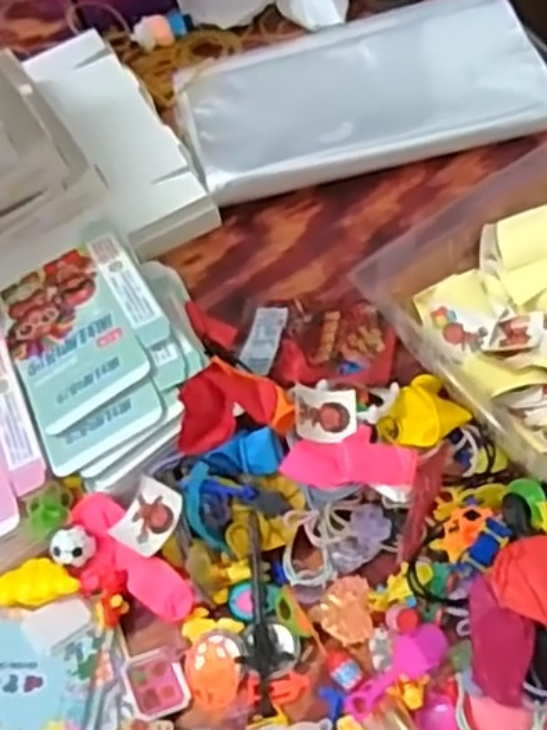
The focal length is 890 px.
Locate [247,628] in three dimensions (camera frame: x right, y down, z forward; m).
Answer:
(-0.012, 0.132, 0.446)

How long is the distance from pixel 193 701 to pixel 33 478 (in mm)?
140

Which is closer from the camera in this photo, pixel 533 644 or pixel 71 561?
pixel 533 644

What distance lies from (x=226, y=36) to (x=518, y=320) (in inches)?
13.69

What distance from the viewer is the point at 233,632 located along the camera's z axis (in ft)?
1.46

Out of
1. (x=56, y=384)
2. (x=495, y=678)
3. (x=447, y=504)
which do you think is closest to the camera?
(x=495, y=678)

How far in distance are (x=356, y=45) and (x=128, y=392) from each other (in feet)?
1.10

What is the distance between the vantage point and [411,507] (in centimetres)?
45.8

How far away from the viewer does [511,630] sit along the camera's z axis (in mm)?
408

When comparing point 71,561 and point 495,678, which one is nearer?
point 495,678

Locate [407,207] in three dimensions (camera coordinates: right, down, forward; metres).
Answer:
(0.090, -0.104, 0.584)

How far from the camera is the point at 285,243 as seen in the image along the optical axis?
58.3 centimetres

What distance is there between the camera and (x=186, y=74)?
652 millimetres

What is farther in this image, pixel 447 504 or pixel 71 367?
pixel 71 367

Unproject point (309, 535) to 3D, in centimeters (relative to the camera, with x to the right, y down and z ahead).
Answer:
(2.0, 9.0, 46.4)

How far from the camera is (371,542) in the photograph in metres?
0.46

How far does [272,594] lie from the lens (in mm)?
455

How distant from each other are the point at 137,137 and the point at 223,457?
0.845 feet

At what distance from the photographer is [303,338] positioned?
1.739 feet

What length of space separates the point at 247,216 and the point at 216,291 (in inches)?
2.56

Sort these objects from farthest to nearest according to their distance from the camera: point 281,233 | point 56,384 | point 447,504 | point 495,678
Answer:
point 281,233 → point 56,384 → point 447,504 → point 495,678

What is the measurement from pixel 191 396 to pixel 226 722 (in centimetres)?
16.2

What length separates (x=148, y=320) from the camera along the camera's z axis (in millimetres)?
503
